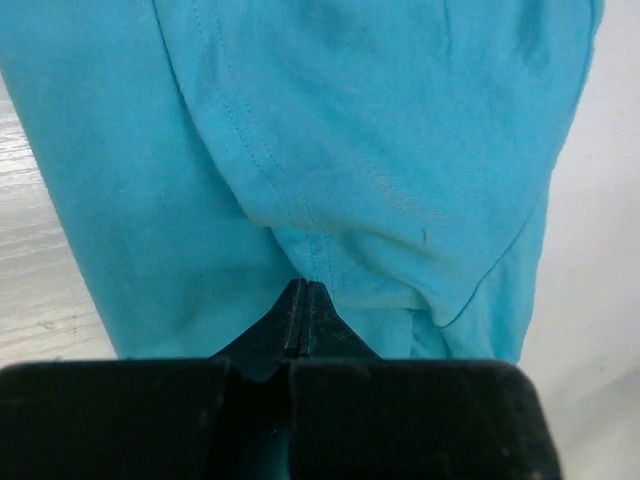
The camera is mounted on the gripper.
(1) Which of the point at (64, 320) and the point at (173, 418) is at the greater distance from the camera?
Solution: point at (64, 320)
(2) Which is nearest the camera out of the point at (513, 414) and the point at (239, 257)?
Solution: point at (513, 414)
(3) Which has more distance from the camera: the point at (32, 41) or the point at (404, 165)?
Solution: point at (404, 165)
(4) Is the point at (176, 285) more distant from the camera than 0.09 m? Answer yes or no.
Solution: Yes.
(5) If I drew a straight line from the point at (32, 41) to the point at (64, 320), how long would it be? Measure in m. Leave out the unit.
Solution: 0.095
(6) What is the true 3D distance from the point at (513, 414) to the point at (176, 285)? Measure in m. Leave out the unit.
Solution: 0.142
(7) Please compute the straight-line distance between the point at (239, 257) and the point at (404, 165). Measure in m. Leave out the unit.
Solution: 0.075
